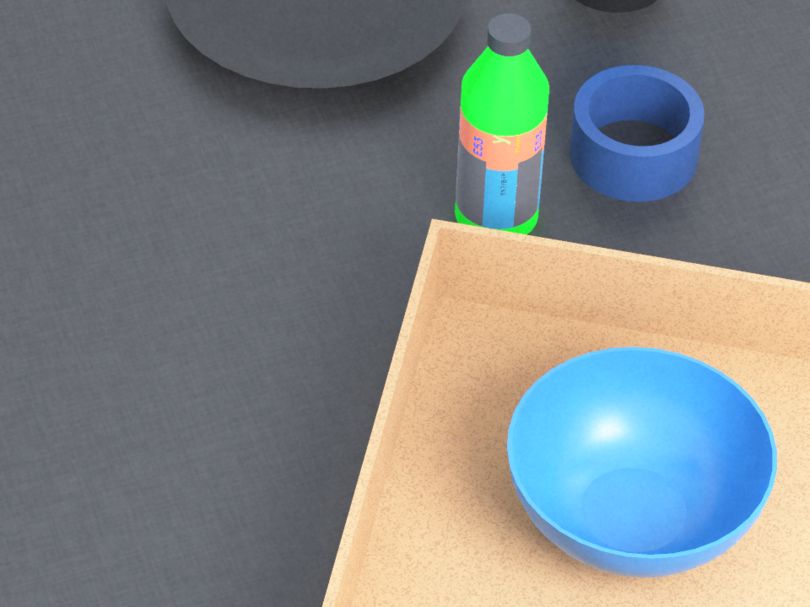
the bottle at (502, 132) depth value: 6.5 ft.
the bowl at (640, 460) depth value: 6.3 ft.
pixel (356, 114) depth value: 7.0 ft.
